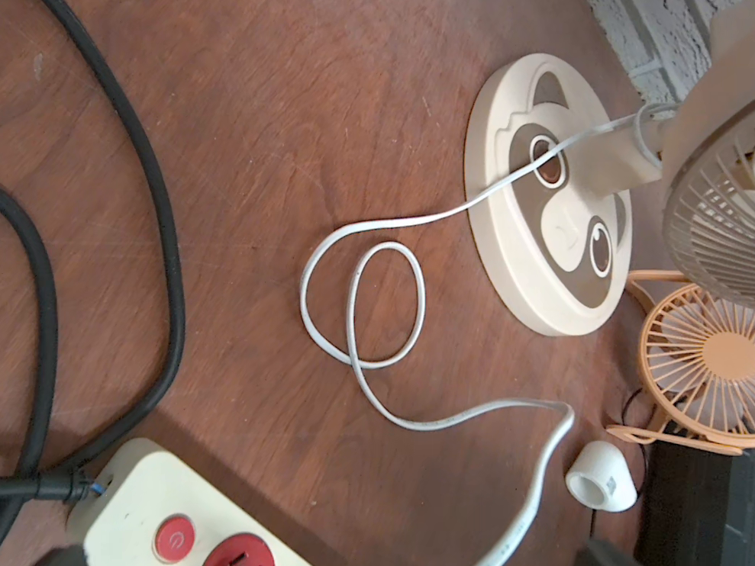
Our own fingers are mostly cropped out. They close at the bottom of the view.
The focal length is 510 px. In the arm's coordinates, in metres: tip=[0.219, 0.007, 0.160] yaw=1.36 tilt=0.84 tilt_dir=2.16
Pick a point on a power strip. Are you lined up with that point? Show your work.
Power strip: at (129, 513)
Spot straight below the gripper: (117, 429)
Error right in the picture ≈ -0.001 m
Error up in the picture ≈ -0.025 m
Picture right, in the arm's axes = (cos(yaw), sin(yaw)) = (cos(1.36), sin(1.36)) = (0.209, 0.978)
Picture up, in the arm's axes = (-sin(yaw), cos(yaw)) = (-0.978, 0.209)
Move = error right × picture right + error up × picture up = -0.001 × (0.209, 0.978) + (-0.025) × (-0.978, 0.209) = (0.024, -0.006) m
Target = tip + move = (0.219, 0.007) + (0.024, -0.006) = (0.243, 0.001) m
Distance to move = √(0.024² + (-0.006)²) = 0.025 m
Lined up (within 0.02 m)? 0.025 ≥ 0.02, so no
